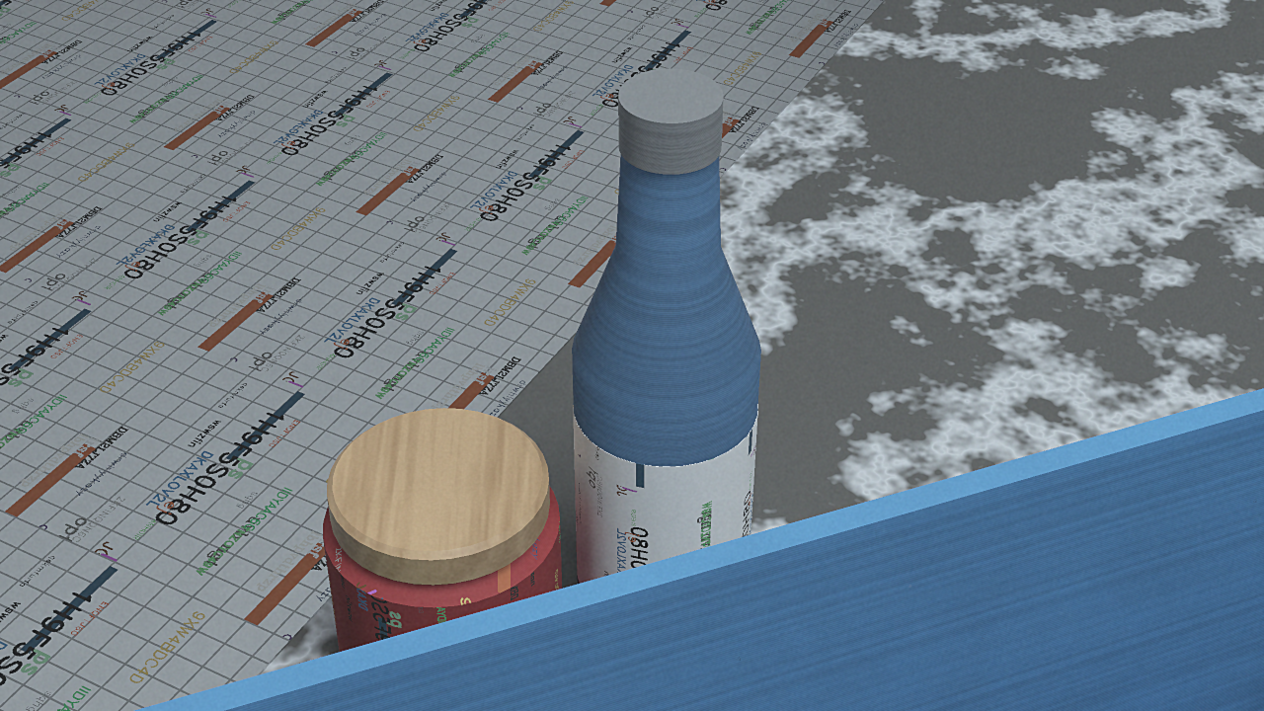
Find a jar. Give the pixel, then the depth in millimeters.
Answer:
(436, 523), 590 millimeters

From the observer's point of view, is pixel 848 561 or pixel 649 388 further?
pixel 649 388

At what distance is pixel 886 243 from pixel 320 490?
1.172 meters

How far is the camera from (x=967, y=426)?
771 millimetres

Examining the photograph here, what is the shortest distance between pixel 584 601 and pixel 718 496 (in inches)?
8.12

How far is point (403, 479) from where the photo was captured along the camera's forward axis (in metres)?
0.606

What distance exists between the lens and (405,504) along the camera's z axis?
1.959 ft

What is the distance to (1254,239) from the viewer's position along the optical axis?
87.4cm

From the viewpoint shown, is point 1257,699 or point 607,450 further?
point 607,450

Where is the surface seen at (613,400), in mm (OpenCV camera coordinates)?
(-6, 14, 571)

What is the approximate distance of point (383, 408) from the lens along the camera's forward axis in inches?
80.33

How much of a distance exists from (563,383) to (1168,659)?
351 millimetres

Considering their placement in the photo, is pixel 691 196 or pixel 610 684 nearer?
pixel 610 684

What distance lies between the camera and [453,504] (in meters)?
0.597

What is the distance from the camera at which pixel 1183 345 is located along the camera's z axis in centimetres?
81.2

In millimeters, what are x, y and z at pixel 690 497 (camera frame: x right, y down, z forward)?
(19, 45, 591)

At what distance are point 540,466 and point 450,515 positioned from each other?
0.036 metres

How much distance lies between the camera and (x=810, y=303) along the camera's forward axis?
83.5 centimetres
